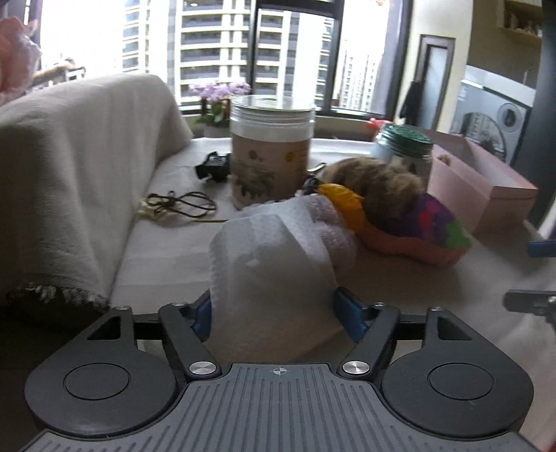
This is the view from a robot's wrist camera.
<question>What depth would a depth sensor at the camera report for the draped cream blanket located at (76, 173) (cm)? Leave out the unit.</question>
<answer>12.0</answer>
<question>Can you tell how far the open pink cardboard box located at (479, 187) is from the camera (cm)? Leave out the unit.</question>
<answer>23.8</answer>
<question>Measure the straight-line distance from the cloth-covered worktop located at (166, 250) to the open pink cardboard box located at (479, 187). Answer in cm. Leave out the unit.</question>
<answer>33.8</answer>
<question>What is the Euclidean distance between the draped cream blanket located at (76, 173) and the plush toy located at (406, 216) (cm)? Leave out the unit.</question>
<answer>23.5</answer>
